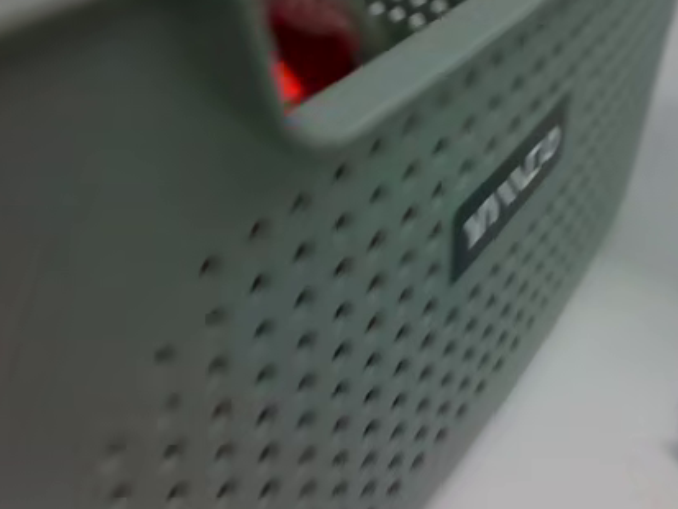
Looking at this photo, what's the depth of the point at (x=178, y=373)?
About 147 millimeters from the camera.
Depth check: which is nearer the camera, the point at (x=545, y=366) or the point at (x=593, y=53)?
That's the point at (x=593, y=53).
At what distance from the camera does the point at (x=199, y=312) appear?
That's 144 millimeters.
